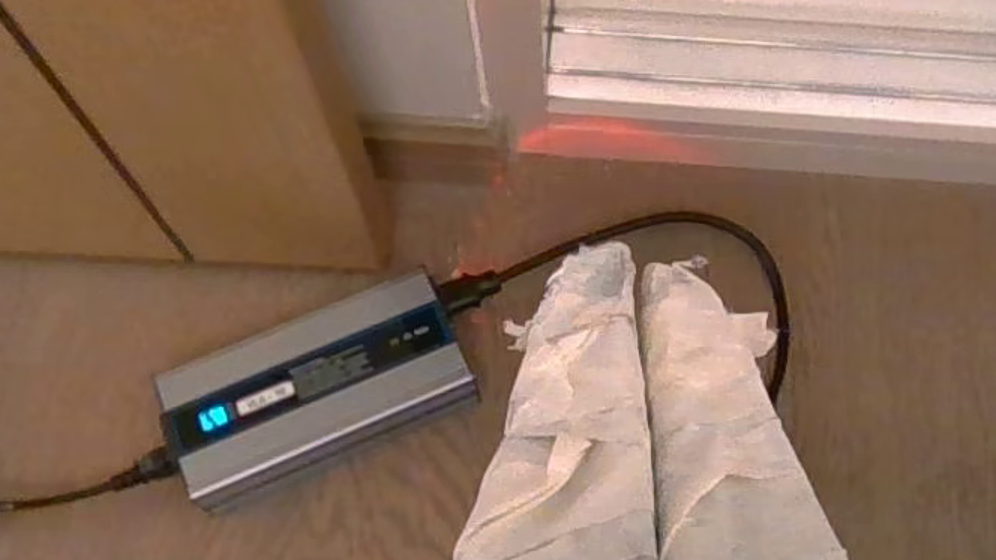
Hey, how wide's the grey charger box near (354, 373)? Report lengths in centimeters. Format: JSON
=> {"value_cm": 11.1}
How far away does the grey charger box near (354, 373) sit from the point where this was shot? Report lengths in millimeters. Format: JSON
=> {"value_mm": 743}
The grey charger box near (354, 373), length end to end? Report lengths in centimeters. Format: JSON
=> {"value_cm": 22.6}
